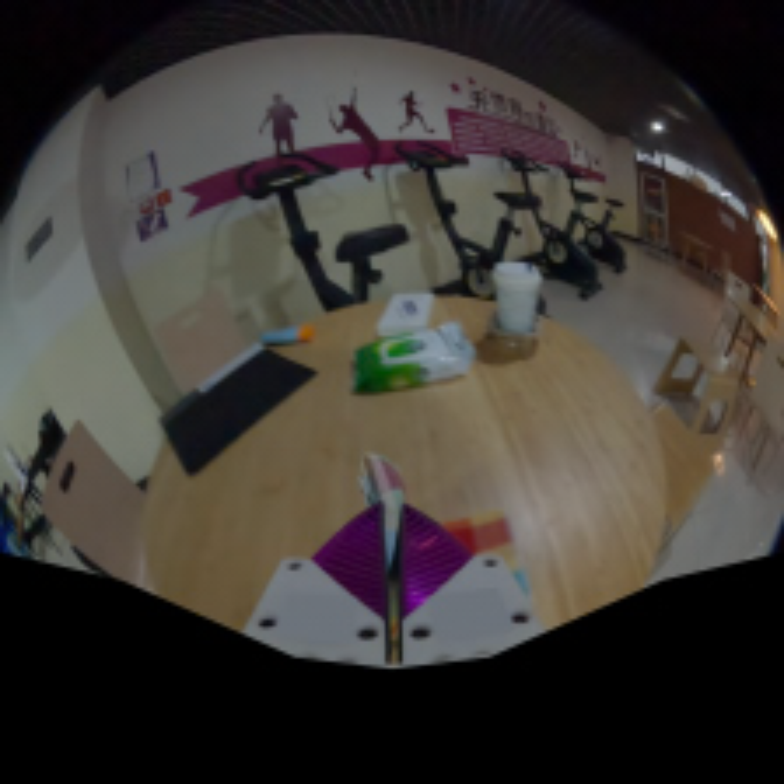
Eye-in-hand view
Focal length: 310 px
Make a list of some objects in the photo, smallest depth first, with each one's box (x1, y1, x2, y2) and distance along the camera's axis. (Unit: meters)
- white cup: [494, 262, 542, 336]; 0.482 m
- black folder: [161, 350, 315, 476]; 0.537 m
- orange and blue marker: [259, 326, 315, 346]; 0.723 m
- black exercise bike: [238, 154, 410, 312]; 1.175 m
- wooden chair: [158, 287, 248, 392]; 1.202 m
- black exercise bike: [396, 140, 539, 298]; 1.924 m
- black exercise bike: [500, 150, 602, 301]; 2.637 m
- black exercise bike: [560, 164, 626, 273]; 3.138 m

